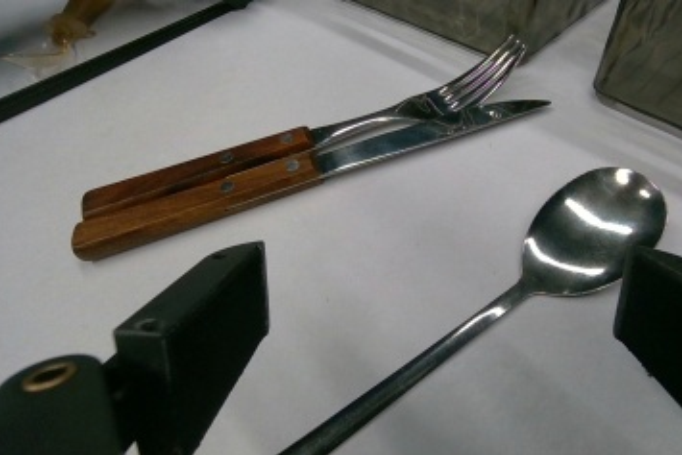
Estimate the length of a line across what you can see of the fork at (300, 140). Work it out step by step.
Real size ≈ 19.6 cm
Endpoints: (88, 218), (519, 61)
Apparent size = √((519 − 88)² + (218 − 61)²) = 459 px
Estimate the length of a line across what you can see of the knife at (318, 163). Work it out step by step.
Real size ≈ 18.4 cm
Endpoints: (72, 245), (502, 102)
Apparent size = √((502 − 72)² + (245 − 102)²) = 453 px
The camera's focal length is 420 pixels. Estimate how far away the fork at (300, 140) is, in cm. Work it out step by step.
Distance from the camera = focal length × real size ÷ apparent size = 420 × 19.6 ÷ 459 = 17.9 cm
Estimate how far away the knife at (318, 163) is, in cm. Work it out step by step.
Distance from the camera = focal length × real size ÷ apparent size = 420 × 18.4 ÷ 453 = 17.1 cm
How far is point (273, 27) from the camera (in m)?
0.259
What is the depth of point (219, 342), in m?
0.067
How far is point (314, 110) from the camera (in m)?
0.205
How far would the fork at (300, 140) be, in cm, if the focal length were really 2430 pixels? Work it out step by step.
Distance from the camera = focal length × real size ÷ apparent size = 2430 × 19.6 ÷ 459 = 103.8 cm
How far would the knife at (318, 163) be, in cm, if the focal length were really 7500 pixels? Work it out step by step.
Distance from the camera = focal length × real size ÷ apparent size = 7500 × 18.4 ÷ 453 = 304.6 cm
